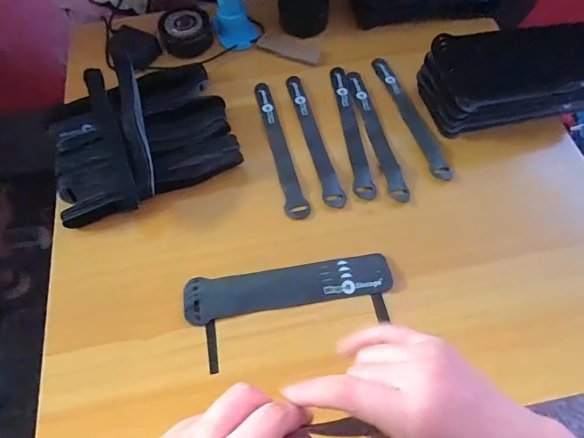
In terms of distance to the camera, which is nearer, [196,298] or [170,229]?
[196,298]

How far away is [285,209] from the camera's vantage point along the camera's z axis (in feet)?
1.429

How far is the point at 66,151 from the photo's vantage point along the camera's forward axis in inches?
18.51

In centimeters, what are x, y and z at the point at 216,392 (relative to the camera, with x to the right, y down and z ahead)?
(-6.6, 15.3, 34.9)

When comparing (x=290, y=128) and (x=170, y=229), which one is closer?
(x=170, y=229)

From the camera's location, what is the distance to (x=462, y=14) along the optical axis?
0.600 metres

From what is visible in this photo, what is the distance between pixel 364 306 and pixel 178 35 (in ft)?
1.517

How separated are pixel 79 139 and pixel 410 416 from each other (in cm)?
45.8

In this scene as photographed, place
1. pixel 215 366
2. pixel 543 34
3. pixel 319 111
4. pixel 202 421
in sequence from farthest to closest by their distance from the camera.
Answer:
pixel 543 34, pixel 319 111, pixel 215 366, pixel 202 421

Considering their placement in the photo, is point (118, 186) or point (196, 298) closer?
point (196, 298)

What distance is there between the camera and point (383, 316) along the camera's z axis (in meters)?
0.375

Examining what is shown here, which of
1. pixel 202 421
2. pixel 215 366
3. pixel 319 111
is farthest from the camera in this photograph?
pixel 319 111

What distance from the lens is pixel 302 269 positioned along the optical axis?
0.395 meters

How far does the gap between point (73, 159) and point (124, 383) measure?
26.7 cm

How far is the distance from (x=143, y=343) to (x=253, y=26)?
0.471 m

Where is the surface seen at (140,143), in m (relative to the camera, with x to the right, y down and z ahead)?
(-0.169, -0.084, 0.440)

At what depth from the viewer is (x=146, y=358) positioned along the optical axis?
35.4 centimetres

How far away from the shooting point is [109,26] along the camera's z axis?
0.613 m

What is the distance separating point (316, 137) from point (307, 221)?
0.118 meters

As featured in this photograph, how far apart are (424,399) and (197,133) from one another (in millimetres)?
385

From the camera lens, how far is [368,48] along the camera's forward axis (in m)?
0.576

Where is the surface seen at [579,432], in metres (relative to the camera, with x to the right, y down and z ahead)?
(0.570, 0.423, 0.786)

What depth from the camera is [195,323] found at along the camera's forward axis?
0.373 meters
